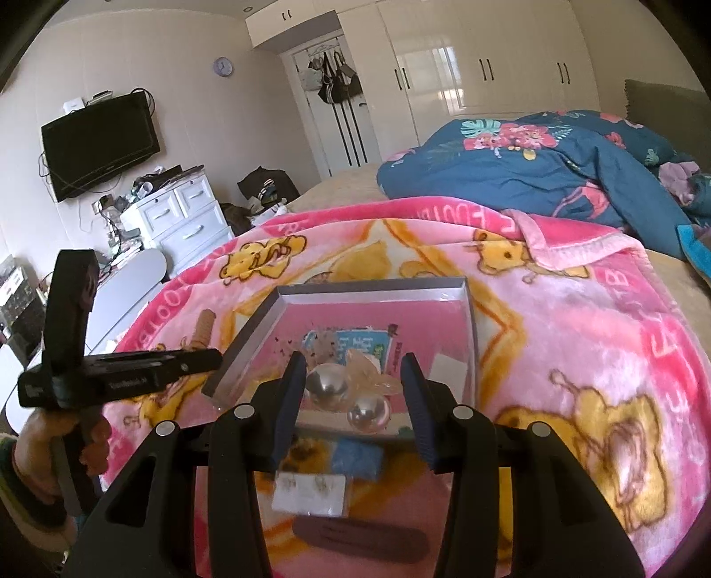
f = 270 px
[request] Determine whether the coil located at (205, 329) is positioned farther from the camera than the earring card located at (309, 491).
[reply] Yes
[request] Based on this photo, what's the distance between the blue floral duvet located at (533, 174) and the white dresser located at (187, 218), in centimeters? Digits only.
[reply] 158.5
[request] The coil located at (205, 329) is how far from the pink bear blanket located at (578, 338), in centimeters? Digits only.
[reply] 57.6
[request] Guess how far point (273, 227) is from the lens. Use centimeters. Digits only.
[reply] 74.1
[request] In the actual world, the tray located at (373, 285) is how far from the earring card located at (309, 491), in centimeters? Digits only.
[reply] 28.4
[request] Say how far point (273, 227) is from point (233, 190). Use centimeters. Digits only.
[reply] 166.1
